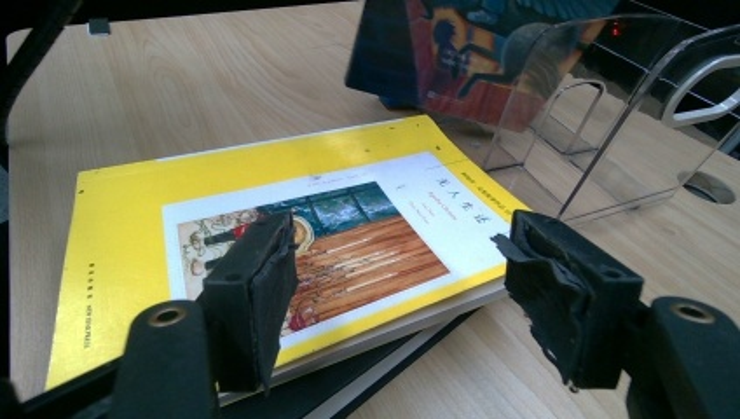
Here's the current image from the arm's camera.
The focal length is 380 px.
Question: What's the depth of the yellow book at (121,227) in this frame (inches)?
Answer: It's 7.3 inches away.

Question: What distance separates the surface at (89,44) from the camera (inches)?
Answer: Depth: 16.8 inches.

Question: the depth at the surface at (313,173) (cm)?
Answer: The surface at (313,173) sits about 22.4 centimetres away.

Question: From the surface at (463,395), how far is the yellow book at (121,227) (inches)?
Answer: About 7.5 inches.

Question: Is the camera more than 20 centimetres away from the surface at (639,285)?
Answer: no

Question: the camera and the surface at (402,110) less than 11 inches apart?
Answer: no

